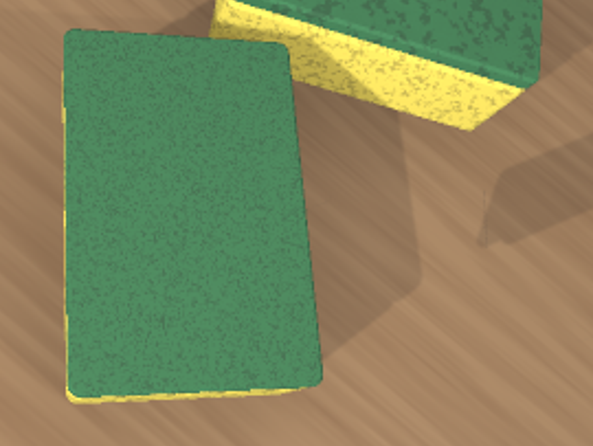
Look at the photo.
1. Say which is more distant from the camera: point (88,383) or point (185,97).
Point (185,97)
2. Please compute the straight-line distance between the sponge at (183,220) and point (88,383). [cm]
5.2 cm
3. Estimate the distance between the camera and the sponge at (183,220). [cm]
18.0 cm
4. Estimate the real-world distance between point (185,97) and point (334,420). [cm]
11.2 cm
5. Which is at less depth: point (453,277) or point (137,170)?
Point (137,170)
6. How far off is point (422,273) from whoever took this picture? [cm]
24.0 cm
